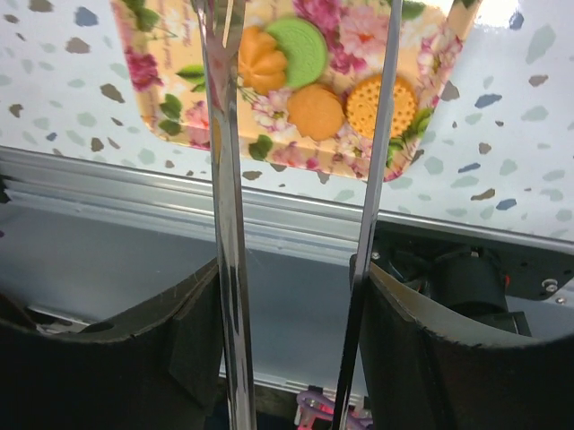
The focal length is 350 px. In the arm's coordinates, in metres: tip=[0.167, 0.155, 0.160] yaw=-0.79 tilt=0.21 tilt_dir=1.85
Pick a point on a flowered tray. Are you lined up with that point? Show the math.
Flowered tray: at (158, 29)
Where the gripper would land: (328, 113)
Error right in the picture ≈ -0.121 m
Error up in the picture ≈ 0.044 m
Picture right, in the arm's axes = (cos(yaw), sin(yaw)) = (cos(-0.79), sin(-0.79)) = (0.704, -0.710)
Picture up, in the arm's axes = (-sin(yaw), cos(yaw)) = (0.710, 0.704)
Move = error right × picture right + error up × picture up = -0.121 × (0.704, -0.710) + 0.044 × (0.710, 0.704) = (-0.054, 0.117) m
New position = tip + move = (0.167, 0.155) + (-0.054, 0.117) = (0.113, 0.272) m
Distance to move = √((-0.054)² + 0.117²) = 0.129 m
Lined up (within 0.02 m)? 0.129 ≥ 0.02, so no
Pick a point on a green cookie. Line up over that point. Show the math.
Green cookie: at (300, 39)
Where the gripper would land: (328, 113)
Error right in the picture ≈ -0.021 m
Error up in the picture ≈ 0.045 m
Picture right, in the arm's axes = (cos(yaw), sin(yaw)) = (cos(-0.79), sin(-0.79)) = (0.704, -0.710)
Picture up, in the arm's axes = (-sin(yaw), cos(yaw)) = (0.710, 0.704)
Move = error right × picture right + error up × picture up = -0.021 × (0.704, -0.710) + 0.045 × (0.710, 0.704) = (0.017, 0.047) m
New position = tip + move = (0.167, 0.155) + (0.017, 0.047) = (0.184, 0.202) m
Distance to move = √(0.017² + 0.047²) = 0.050 m
Lined up already (within 0.02 m)? 0.050 ≥ 0.02, so no
